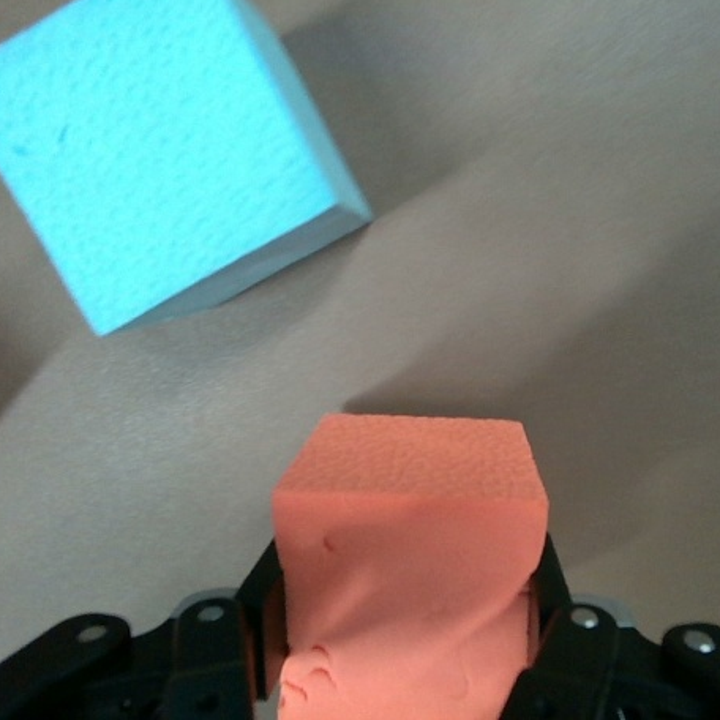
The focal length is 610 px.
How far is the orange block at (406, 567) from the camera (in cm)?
13.1
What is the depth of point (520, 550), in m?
0.131
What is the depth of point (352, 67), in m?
0.178
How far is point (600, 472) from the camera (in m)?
0.196
